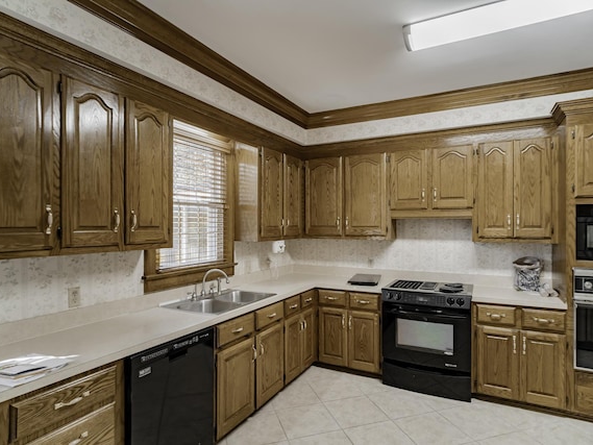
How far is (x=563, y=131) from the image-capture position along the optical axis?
297 cm

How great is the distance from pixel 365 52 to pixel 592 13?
1.36 meters

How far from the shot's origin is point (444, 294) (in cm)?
321

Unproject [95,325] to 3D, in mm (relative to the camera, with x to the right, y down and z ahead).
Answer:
(-1213, 623, 2204)

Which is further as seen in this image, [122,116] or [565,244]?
[565,244]

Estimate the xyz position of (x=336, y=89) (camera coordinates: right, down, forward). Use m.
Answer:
(0.37, -1.25, 3.40)

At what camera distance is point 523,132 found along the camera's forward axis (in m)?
3.27

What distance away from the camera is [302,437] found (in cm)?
262

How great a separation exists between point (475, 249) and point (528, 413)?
1489 millimetres

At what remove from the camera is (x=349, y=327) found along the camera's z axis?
3.67m

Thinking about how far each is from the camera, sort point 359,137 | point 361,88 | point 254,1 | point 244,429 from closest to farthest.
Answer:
point 254,1, point 244,429, point 361,88, point 359,137

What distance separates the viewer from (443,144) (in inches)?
141

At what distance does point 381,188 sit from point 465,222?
93 centimetres

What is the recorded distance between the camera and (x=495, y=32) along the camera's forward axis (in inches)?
90.9

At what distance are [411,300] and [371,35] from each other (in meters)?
2.24

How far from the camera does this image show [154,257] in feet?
8.88

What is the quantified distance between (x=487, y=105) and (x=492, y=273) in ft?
5.35

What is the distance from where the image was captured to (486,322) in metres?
3.10

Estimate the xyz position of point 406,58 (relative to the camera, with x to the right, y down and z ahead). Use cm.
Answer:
(84, -124, 273)

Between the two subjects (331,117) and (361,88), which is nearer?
(361,88)

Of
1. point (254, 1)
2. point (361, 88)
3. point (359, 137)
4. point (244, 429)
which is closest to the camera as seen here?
point (254, 1)

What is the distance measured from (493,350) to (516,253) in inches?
39.8

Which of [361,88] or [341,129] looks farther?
[341,129]
